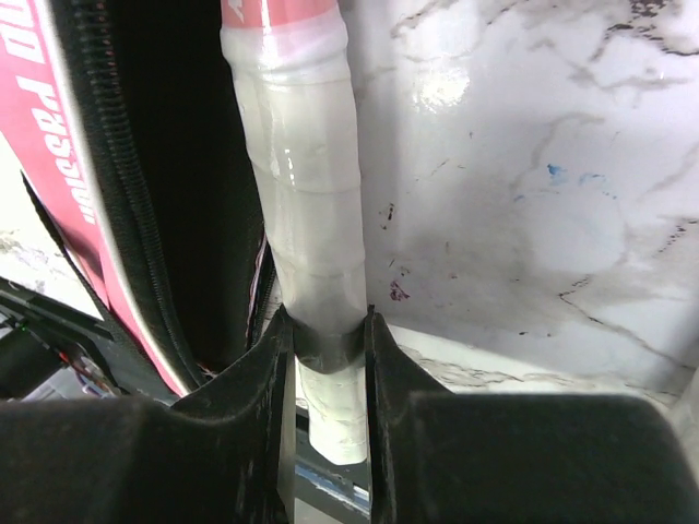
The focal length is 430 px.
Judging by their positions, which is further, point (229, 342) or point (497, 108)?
point (229, 342)

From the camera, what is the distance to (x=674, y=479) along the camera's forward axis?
3.0 cm

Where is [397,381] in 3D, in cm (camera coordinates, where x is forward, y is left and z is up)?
(8.6, -0.9, -2.4)

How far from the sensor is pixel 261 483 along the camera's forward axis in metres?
0.08

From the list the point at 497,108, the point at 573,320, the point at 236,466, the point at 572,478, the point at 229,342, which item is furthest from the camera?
the point at 229,342

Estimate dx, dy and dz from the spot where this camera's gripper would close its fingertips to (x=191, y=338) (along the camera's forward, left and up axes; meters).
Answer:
(0.029, 0.061, -0.011)

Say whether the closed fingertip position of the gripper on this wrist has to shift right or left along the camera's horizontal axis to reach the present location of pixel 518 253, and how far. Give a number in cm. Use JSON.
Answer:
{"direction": "right", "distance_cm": 4.8}

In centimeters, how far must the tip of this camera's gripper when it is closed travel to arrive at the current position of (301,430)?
14.4

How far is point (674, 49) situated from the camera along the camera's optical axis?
0.231 ft

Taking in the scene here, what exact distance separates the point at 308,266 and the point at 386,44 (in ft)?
0.20

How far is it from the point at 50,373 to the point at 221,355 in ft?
1.27

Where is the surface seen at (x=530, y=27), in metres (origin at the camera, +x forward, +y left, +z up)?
(0.078, -0.033, 0.044)

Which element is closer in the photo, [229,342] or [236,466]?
[236,466]

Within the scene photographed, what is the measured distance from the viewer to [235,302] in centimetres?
17.4

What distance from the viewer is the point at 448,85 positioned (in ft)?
0.30

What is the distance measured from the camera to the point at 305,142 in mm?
101

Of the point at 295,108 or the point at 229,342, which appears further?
the point at 229,342

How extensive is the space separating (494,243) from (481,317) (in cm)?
2.8

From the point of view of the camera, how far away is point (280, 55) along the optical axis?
9.0cm

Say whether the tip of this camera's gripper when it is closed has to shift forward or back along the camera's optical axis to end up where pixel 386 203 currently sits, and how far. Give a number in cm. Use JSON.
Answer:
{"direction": "back", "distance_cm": 2.8}

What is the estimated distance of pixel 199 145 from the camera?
0.446 feet

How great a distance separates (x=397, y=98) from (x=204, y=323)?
0.12 m

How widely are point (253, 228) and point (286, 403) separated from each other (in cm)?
7.0

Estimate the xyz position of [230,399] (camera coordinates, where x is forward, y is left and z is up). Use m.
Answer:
(0.077, 0.022, -0.024)

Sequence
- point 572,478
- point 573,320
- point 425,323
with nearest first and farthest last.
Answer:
point 572,478 < point 573,320 < point 425,323

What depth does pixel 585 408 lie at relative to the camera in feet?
0.11

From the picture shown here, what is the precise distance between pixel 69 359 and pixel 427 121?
0.49 metres
